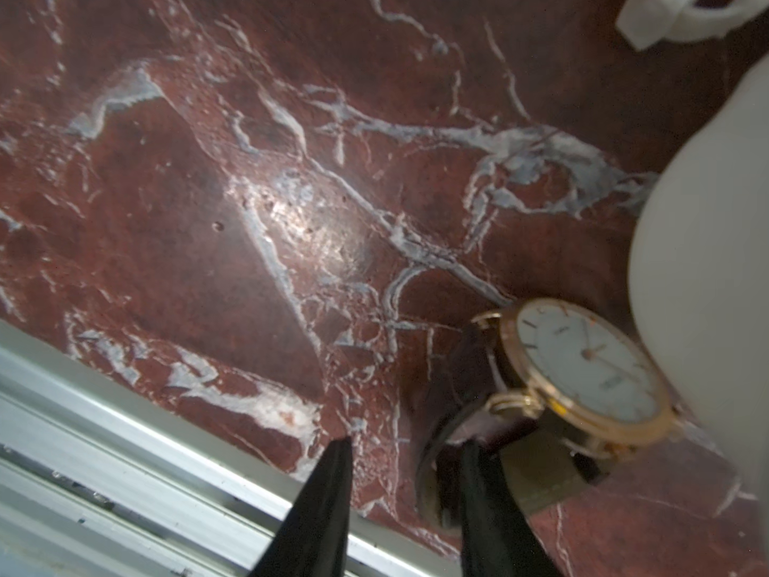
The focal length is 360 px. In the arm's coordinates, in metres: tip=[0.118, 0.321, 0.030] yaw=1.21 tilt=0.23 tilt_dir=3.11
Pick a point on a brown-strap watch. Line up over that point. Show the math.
Brown-strap watch: at (546, 385)
Going straight down, the gripper lands at: (408, 402)
Error right in the picture ≈ 0.032 m
Error up in the picture ≈ 0.029 m
Picture right, in the arm's axes = (cos(yaw), sin(yaw)) = (cos(1.21), sin(1.21)) = (0.353, 0.936)
Picture up, in the arm's axes = (-sin(yaw), cos(yaw)) = (-0.936, 0.353)
Move = error right · picture right + error up · picture up = 0.032 · (0.353, 0.936) + 0.029 · (-0.936, 0.353) = (-0.016, 0.040) m
Target = tip + move = (0.118, 0.321) + (-0.016, 0.040) = (0.102, 0.361) m
Distance to move = √((-0.016)² + 0.040²) = 0.043 m
Lined up already (within 0.02 m)? 0.043 ≥ 0.02, so no
